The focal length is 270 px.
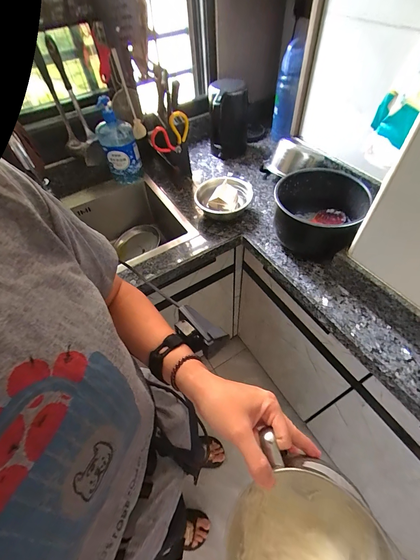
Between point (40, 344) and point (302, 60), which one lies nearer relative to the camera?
point (40, 344)

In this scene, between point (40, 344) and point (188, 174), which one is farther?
point (188, 174)

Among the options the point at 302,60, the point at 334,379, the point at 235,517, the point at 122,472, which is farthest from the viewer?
the point at 302,60

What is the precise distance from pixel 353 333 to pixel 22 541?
0.607 m

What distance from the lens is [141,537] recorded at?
310 mm

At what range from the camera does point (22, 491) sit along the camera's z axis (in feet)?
0.519

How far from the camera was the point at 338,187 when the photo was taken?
74.5 cm

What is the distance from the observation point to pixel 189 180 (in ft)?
3.182

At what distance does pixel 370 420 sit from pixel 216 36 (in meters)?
1.269

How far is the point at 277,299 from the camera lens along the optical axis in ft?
2.688

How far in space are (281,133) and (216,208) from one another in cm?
51.1

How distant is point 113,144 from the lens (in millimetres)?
864

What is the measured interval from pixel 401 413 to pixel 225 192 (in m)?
0.708

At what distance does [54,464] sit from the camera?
6.86 inches

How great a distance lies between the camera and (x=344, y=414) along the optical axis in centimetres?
78.6

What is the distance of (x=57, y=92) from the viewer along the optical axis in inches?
30.43

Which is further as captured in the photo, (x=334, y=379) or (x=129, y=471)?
(x=334, y=379)

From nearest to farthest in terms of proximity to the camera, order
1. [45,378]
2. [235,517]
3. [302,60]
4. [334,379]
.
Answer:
[45,378] → [235,517] → [334,379] → [302,60]

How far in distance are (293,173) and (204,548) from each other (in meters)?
1.285

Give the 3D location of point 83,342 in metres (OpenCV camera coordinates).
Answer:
(-0.099, 0.049, 0.210)

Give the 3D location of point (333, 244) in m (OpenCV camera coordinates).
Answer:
(0.349, -0.101, 0.756)

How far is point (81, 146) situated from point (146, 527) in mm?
971

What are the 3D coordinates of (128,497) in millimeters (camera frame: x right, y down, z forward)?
(-80, 213, 262)
